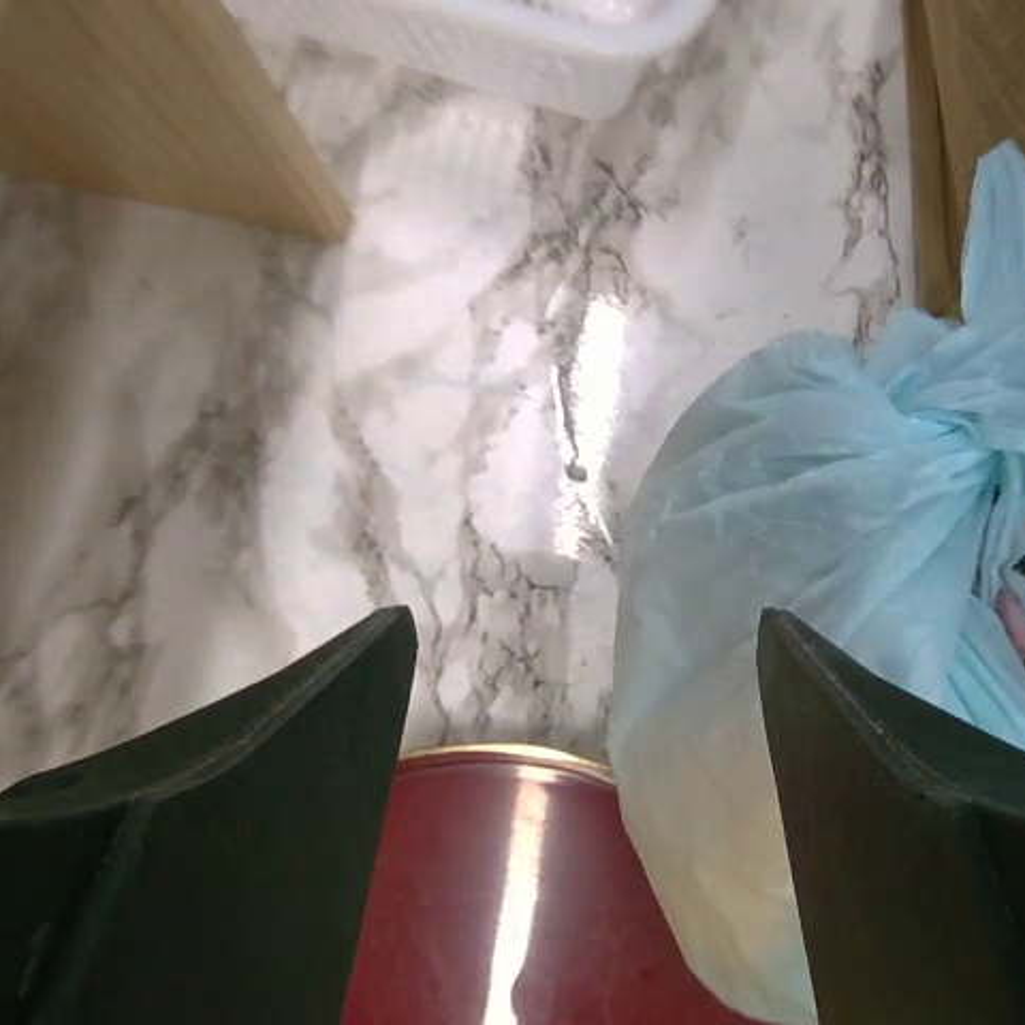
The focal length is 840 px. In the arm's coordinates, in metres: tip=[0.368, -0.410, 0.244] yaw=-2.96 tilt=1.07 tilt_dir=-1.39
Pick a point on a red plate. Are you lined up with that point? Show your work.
Red plate: at (511, 912)
Where the gripper would land if lowered vertically: (608, 662)
Gap right in the picture ≈ -0.041 m
Gap up in the picture ≈ -0.101 m
Picture right, in the arm's axes = (cos(yaw), sin(yaw)) = (cos(-2.96), sin(-2.96)) = (-0.984, -0.181)
Picture up, in the arm's axes = (-sin(yaw), cos(yaw)) = (0.181, -0.984)
Move = gap right * picture right + gap up * picture up = -0.041 * (-0.984, -0.181) + (-0.101) * (0.181, -0.984) = (0.022, 0.107) m
New position = tip + move = (0.368, -0.410) + (0.022, 0.107) = (0.390, -0.303) m
Distance to move = sqrt(0.022^2 + 0.107^2) = 0.109 m
Lined up (within 0.02 m)? 0.109 >= 0.02, so no
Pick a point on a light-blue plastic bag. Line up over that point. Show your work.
Light-blue plastic bag: at (951, 496)
Where the gripper would land if lowered vertically: (608, 662)
Gap right in the picture ≈ 0.091 m
Gap up in the picture ≈ 0.037 m
Picture right, in the arm's axes = (cos(yaw), sin(yaw)) = (cos(-2.96), sin(-2.96)) = (-0.984, -0.181)
Picture up, in the arm's axes = (-sin(yaw), cos(yaw)) = (0.181, -0.984)
Move = gap right * picture right + gap up * picture up = 0.091 * (-0.984, -0.181) + 0.037 * (0.181, -0.984) = (-0.083, -0.053) m
New position = tip + move = (0.368, -0.410) + (-0.083, -0.053) = (0.285, -0.463) m
Distance to move = sqrt((-0.083)^2 + (-0.053)^2) = 0.098 m
Lined up before the move (within 0.02 m)? 0.098 >= 0.02, so no
